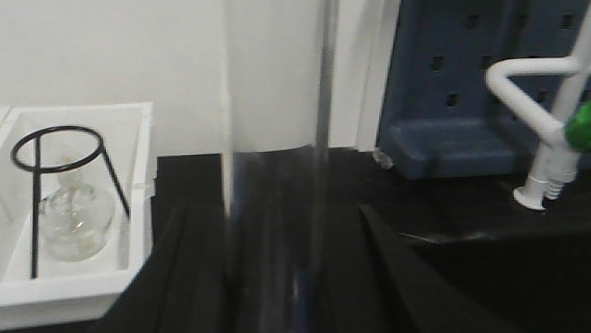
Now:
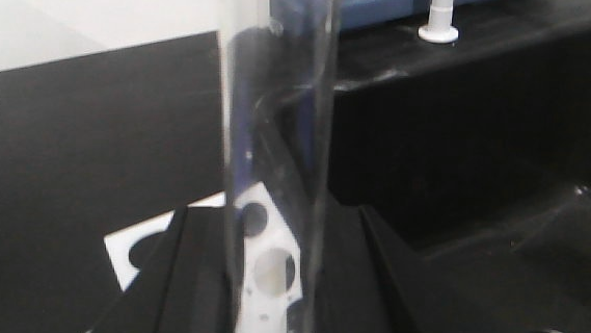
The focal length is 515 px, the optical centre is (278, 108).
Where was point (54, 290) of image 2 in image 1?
out of view
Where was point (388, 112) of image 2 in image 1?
[472, 266]
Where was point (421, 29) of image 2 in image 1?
[516, 190]
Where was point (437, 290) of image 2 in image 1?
on the gripper
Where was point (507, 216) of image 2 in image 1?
out of view
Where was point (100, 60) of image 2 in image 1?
hidden
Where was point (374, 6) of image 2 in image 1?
[476, 162]
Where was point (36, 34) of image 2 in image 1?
[191, 130]
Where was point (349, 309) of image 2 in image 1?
on the gripper
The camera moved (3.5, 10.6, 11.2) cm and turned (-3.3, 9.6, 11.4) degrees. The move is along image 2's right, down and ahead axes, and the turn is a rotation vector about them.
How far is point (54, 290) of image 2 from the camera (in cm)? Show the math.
In image 1: out of view, so can't triangulate
Estimated depth: about 30.8 cm
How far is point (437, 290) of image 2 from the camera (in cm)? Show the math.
In image 1: it moves with the camera, so can't triangulate
Estimated depth: about 8.0 cm
